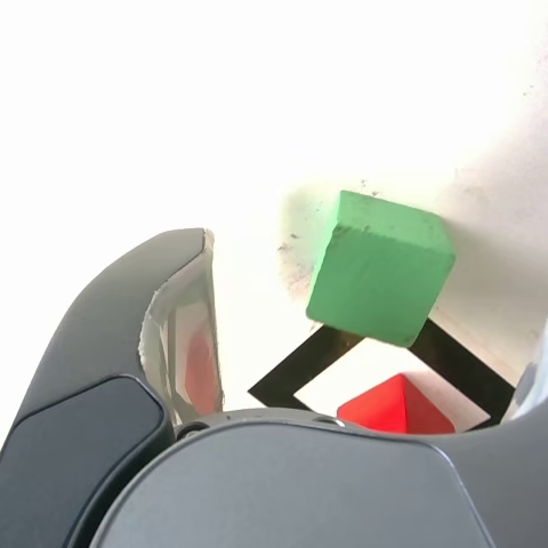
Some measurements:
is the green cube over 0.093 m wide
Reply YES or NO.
NO.
